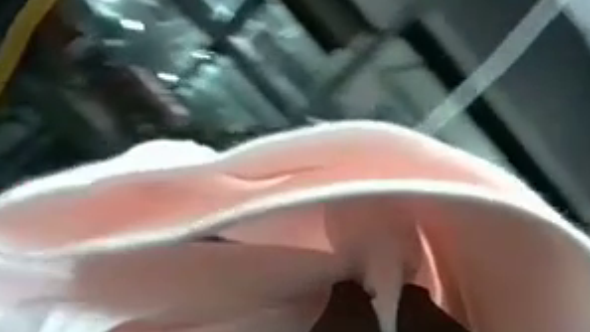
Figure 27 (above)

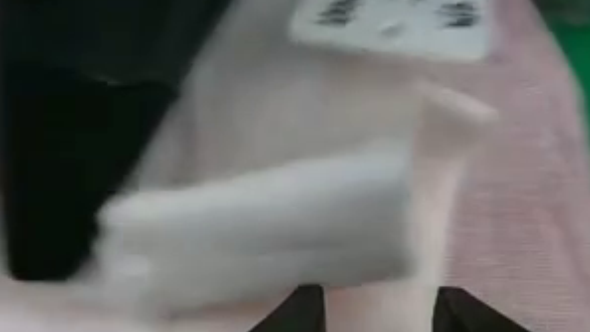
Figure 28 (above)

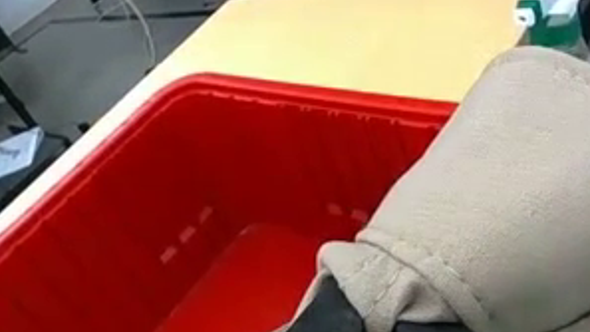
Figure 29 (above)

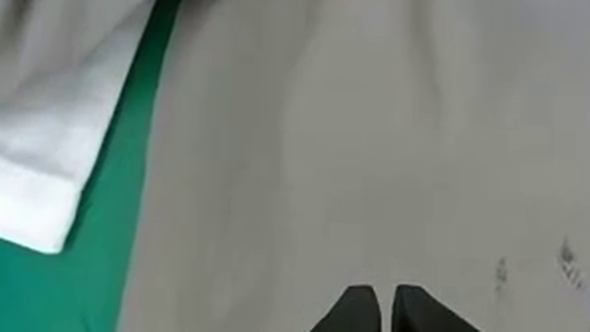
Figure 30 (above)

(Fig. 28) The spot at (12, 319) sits 0.1 m from the camera.
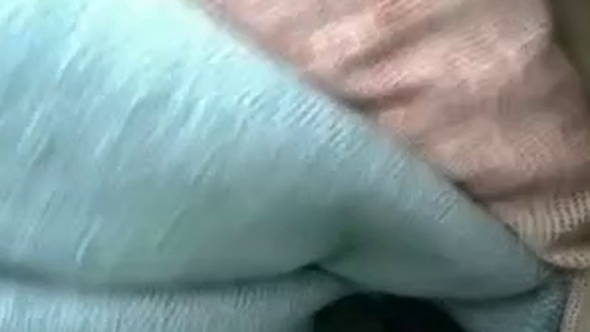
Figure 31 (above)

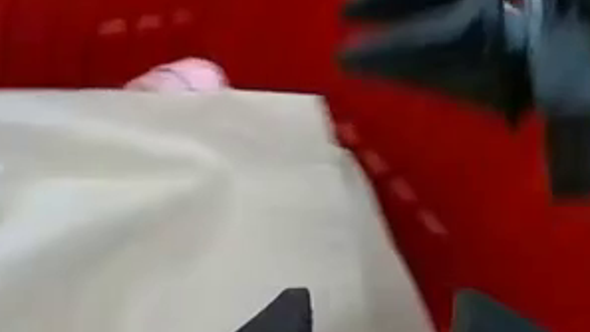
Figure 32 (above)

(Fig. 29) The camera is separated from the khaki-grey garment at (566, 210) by 0.1 m.
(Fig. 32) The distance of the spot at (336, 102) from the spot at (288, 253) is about 0.2 m.
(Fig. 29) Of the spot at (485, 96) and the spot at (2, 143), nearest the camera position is the spot at (485, 96).
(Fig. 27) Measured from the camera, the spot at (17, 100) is 2.6 m away.
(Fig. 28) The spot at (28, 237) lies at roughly 0.1 m from the camera.
